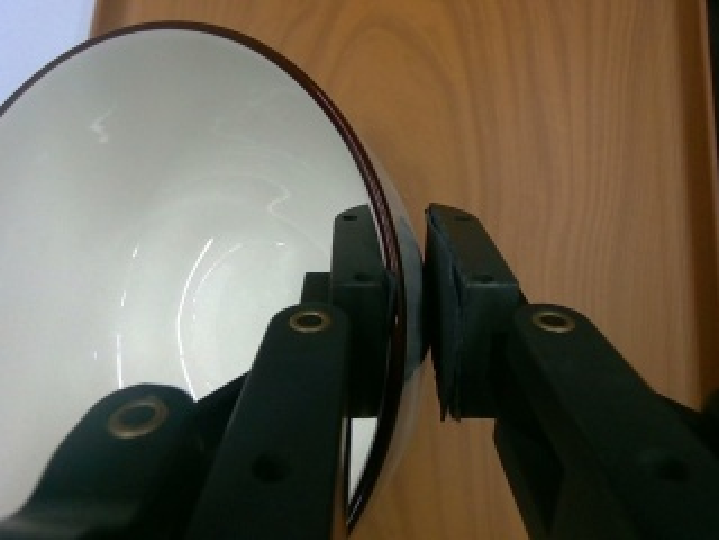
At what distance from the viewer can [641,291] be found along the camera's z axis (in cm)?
19.1

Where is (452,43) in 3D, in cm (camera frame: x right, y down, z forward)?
(4.2, -10.2, 21.9)

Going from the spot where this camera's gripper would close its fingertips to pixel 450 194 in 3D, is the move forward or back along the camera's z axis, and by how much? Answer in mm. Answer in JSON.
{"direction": "forward", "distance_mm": 99}

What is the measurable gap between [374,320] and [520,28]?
194 mm

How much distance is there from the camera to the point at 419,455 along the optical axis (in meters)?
0.188

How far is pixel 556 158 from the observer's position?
0.205 m

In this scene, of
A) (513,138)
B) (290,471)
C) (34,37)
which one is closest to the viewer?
(290,471)

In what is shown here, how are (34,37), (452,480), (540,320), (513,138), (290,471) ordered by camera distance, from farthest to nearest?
(34,37) > (513,138) > (452,480) > (540,320) > (290,471)

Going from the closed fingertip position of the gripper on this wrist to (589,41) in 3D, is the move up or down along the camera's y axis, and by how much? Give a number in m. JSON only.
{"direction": "up", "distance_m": 0.097}

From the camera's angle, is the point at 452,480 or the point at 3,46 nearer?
the point at 452,480

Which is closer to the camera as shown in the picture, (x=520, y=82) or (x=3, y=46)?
(x=520, y=82)

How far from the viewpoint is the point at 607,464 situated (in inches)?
1.95

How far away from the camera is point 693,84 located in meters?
0.203

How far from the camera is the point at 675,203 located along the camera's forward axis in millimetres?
196

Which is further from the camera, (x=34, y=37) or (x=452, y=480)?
(x=34, y=37)

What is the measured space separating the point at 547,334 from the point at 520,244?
0.135 metres

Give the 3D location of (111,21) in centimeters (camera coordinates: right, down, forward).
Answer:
(-11.7, -11.7, 23.0)

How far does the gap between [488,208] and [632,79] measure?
86mm

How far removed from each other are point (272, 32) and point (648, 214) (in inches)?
7.29

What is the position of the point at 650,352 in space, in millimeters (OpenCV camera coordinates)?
(113, 32, 186)

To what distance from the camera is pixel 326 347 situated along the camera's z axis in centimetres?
7.0

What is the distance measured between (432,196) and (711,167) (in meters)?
0.111

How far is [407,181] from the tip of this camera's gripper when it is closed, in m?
0.108

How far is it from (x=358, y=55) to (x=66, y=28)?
5.87 inches

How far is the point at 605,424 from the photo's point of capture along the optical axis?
0.055 meters

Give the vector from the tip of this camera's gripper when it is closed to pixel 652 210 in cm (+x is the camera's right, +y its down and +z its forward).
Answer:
(11.4, -2.0, 8.9)

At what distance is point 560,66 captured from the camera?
0.697ft
